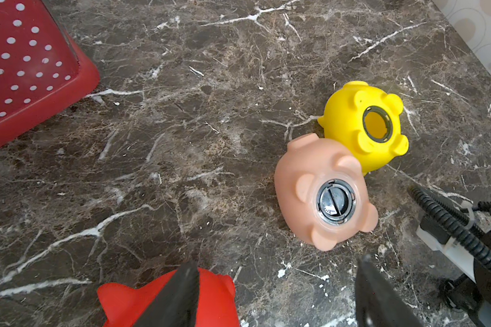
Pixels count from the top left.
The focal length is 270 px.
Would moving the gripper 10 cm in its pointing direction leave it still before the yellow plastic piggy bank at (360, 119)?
Yes

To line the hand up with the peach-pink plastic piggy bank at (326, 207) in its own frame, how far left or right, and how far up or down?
5.2 cm right and 10.9 cm down

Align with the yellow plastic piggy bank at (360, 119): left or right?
Right

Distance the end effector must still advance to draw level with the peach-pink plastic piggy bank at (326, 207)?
About 15.0 cm

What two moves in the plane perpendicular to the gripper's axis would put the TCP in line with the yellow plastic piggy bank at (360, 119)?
10.6 cm right and 5.7 cm down

